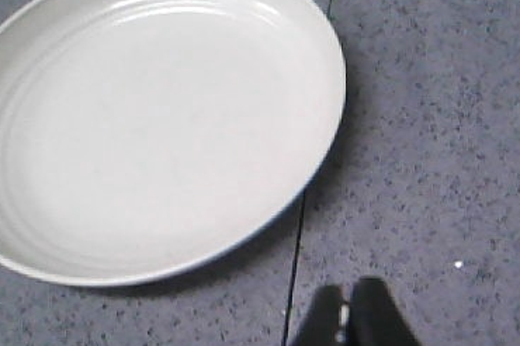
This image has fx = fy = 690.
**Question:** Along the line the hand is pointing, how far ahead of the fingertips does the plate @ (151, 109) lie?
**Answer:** 9.8 inches

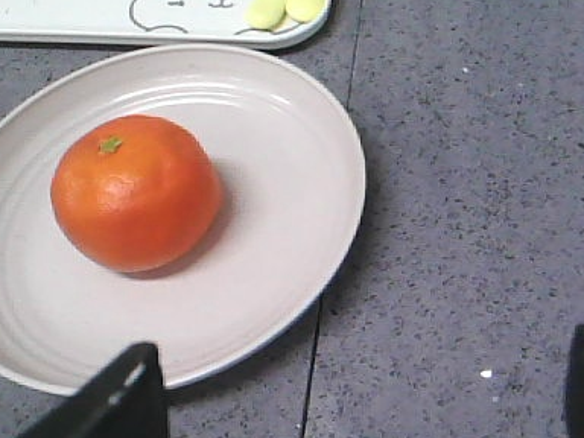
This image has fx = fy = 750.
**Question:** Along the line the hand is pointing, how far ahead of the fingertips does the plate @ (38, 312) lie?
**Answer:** 7.8 inches

